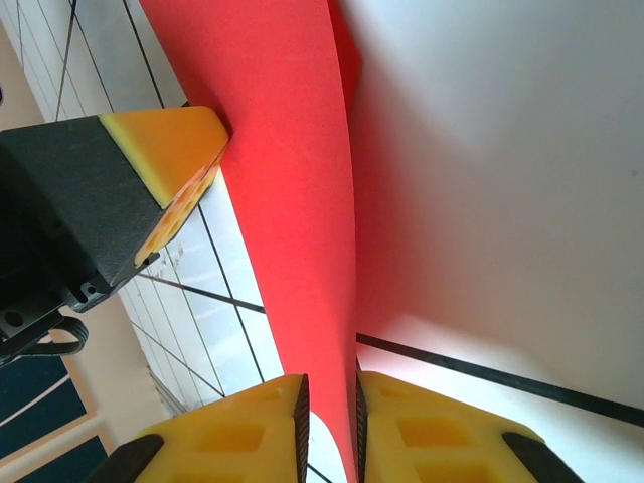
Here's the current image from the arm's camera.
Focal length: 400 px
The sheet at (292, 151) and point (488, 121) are 64 mm apart.
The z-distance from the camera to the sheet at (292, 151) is 124 mm.
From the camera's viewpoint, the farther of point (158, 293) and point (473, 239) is point (158, 293).
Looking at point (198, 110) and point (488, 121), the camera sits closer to point (488, 121).
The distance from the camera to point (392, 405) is 72 mm.
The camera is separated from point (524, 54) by 66 mm.
